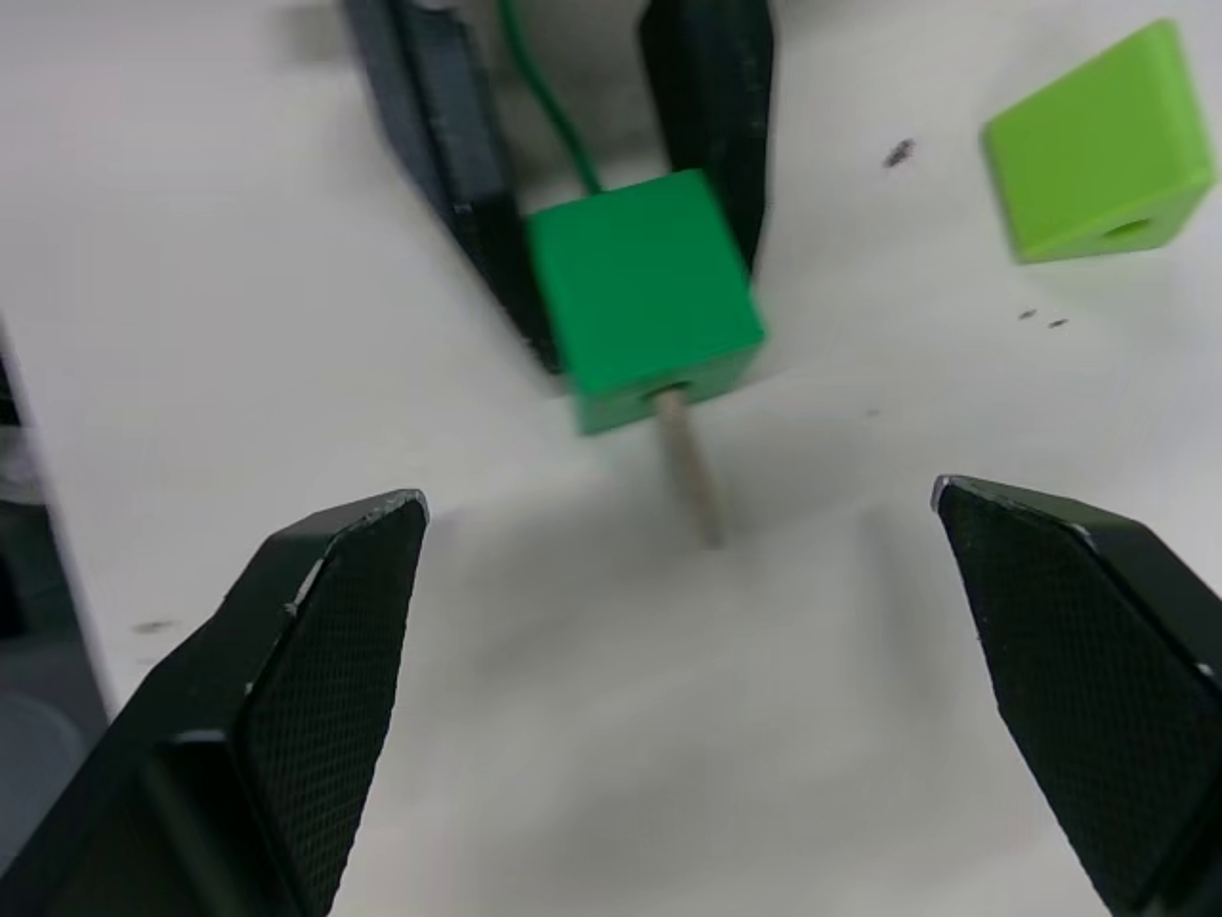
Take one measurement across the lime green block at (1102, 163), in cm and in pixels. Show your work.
Actual size ≈ 3.4 cm
Edges: (1075, 70), (1128, 249)
Size in pixels = √((1128 - 1075)² + (249 - 70)²) = 187 px
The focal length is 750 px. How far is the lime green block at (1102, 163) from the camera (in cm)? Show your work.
Distance from the camera = focal length · actual size / size in pixels = 750 · 3.4 / 187 = 13.6 cm
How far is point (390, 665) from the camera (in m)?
0.088
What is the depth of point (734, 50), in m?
0.108
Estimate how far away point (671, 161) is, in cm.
13.2
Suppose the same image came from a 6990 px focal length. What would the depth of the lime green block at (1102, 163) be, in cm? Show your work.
Distance from the camera = focal length · actual size / size in pixels = 6990 · 3.4 / 187 = 127.1 cm
